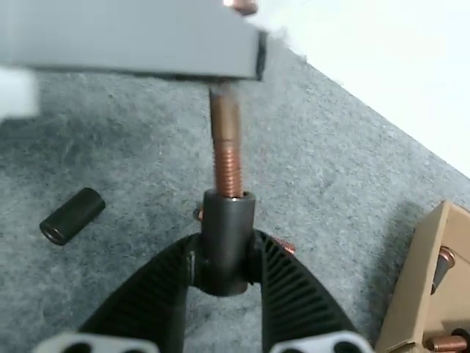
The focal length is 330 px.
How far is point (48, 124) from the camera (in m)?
0.241
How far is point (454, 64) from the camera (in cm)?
36.5
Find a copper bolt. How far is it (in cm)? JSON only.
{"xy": [224, 104], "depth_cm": 10.9}
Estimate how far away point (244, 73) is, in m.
0.100
